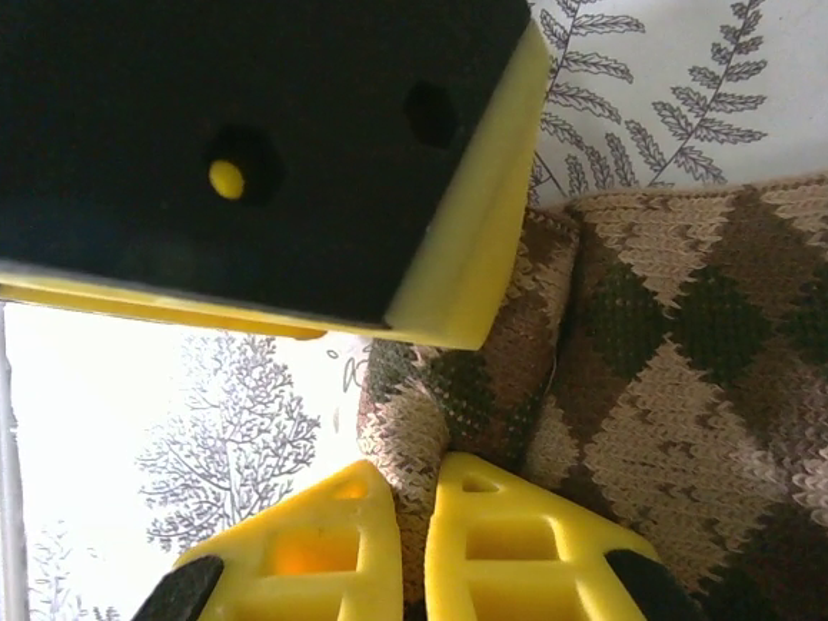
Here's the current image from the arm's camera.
left or right of the gripper, the argyle fabric at 692,417? right
Give the depth of the argyle fabric at 692,417 relative to the camera. Answer in mm. 79
Which one, up or down in the camera frame, makes the tool point straight at the argyle fabric at 692,417? up
